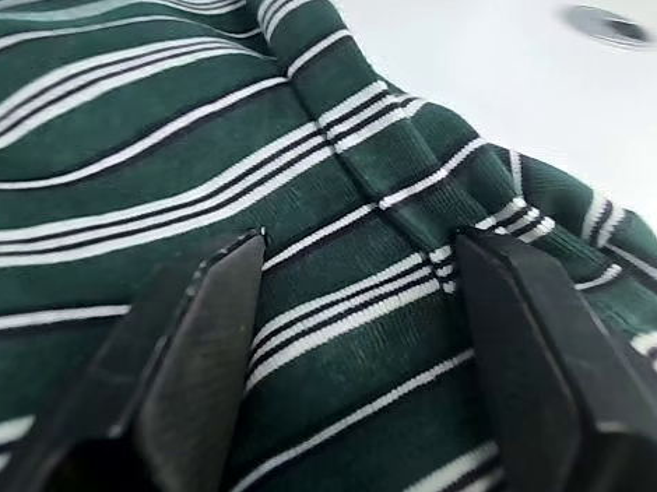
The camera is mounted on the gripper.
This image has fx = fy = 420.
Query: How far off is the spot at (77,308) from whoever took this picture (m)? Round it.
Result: 0.09 meters
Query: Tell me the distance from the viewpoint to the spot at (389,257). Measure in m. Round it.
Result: 0.10 meters
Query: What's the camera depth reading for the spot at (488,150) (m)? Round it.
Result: 0.11 meters
